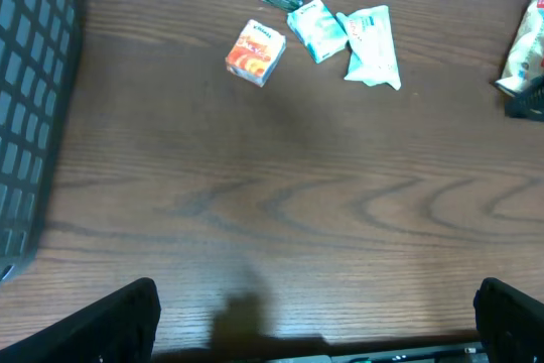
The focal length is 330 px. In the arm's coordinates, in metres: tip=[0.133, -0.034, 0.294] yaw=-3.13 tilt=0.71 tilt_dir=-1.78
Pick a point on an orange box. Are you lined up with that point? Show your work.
Orange box: pixel (261, 44)
Where the gripper would land if lowered straight down: (262, 269)
Offset right in the picture ≈ -0.016 m
Offset up in the picture ≈ 0.281 m
Picture right, in the arm's axes = (cos(yaw), sin(yaw)) = (cos(-3.13), sin(-3.13)) = (-1.000, -0.012)
Picture up, in the arm's axes = (-sin(yaw), cos(yaw)) = (0.012, -1.000)
Move = offset right × picture right + offset up × picture up = -0.016 × (-1.000, -0.012) + 0.281 × (0.012, -1.000) = (0.019, -0.281) m
Target = tip + move = (0.133, -0.034) + (0.019, -0.281) = (0.152, -0.315) m
Distance to move = √(0.019² + (-0.281)²) = 0.282 m
Lined up (within 0.02 m)? 0.282 ≥ 0.02, so no
